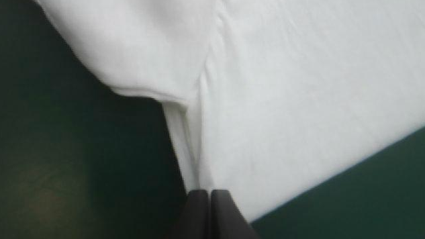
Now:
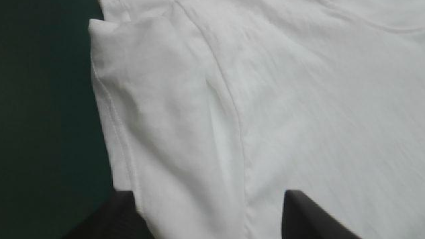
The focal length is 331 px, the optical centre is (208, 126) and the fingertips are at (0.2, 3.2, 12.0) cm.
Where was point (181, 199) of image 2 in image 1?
out of view
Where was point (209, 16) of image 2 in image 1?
out of view
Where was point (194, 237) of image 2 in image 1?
[130, 32]
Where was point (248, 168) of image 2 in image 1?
out of view
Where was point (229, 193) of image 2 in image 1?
out of view
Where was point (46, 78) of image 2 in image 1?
out of view
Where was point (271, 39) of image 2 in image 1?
out of view
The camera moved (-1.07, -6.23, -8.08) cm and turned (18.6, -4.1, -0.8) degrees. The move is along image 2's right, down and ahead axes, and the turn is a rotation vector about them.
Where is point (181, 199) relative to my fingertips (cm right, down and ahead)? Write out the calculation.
Same point in image 1: out of view, so can't triangulate
Depth ≈ 20.6 cm
Right of the camera = (x − centre x) × depth ÷ focal length = (181 − 208) × 20.6 ÷ 331 = -1.7 cm
Down from the camera = (y − centre y) × depth ÷ focal length = (199 − 126) × 20.6 ÷ 331 = 4.5 cm
From the fingertips = (right, down, depth) − fingertips = (-1.7, 4.5, 20.6) − (0.2, 3.2, 12.0) = (-1.9, 1.3, 8.6) cm
Between the fingers? no
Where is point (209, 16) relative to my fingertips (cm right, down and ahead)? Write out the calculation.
Same point in image 1: out of view, so can't triangulate
Depth ≈ 25.0 cm
Right of the camera = (x − centre x) × depth ÷ focal length = (209 − 208) × 25.0 ÷ 331 = 0.1 cm
Down from the camera = (y − centre y) × depth ÷ focal length = (16 − 126) × 25.0 ÷ 331 = -8.3 cm
From the fingertips = (right, down, depth) − fingertips = (0.1, -8.3, 25.0) − (0.2, 3.2, 12.0) = (-0.1, -11.5, 13.0) cm
Between the fingers? no
